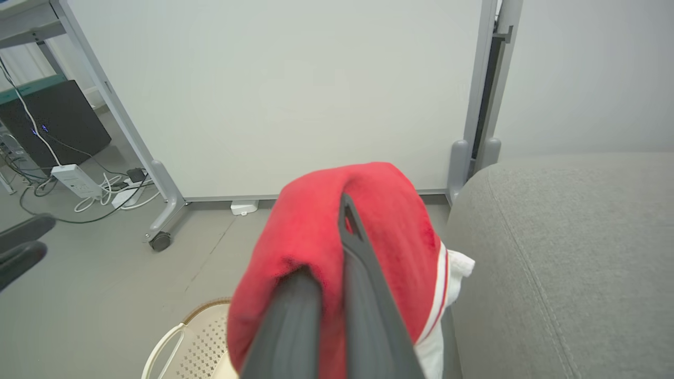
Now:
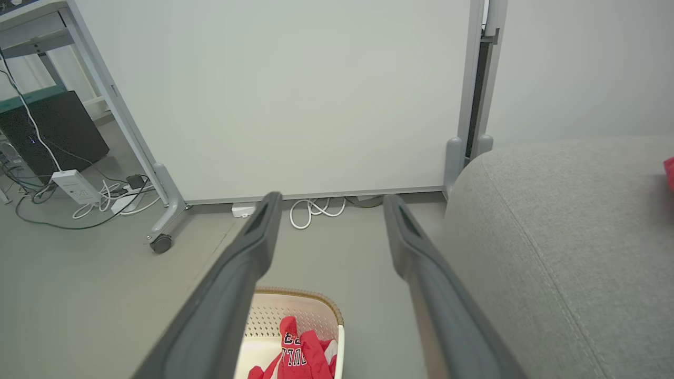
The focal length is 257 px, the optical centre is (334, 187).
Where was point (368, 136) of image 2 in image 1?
[370, 137]
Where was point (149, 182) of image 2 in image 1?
[149, 176]
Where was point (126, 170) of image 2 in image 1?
[128, 160]
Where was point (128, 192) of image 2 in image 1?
[129, 186]
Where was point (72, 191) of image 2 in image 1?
[73, 185]
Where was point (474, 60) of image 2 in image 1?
[484, 59]
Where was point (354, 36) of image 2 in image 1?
[355, 32]
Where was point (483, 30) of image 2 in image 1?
[496, 23]
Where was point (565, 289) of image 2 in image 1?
[567, 342]
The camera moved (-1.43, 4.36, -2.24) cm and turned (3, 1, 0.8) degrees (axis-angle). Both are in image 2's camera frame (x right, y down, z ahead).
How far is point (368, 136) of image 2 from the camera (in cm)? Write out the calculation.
Same point in image 1: (370, 137)
Lens distortion: small
Without the rotation = (370, 137) rotated by (-3, -1, -0.8) degrees = (365, 150)
Disparity in y = 150 - 136 = 14 px
Pixels from centre = 150 - 187 = -37 px
Depth = (focal length * move down - pixels from centre * move ahead) / disparity = (257 * 4.36 - (-37) * (-2.24)) / 14 = (1120.52 - 82.88) / 14 = 1037.64 / 14 = 74.1 cm
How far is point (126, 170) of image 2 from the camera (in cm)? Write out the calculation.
Same point in image 1: (128, 160)
Lens distortion: small
Without the rotation = (128, 160) rotated by (-3, -1, -0.8) degrees = (121, 176)
Disparity in y = 176 - 170 = 6 px, too small to triangulate
Depth ~ 150.5 cm
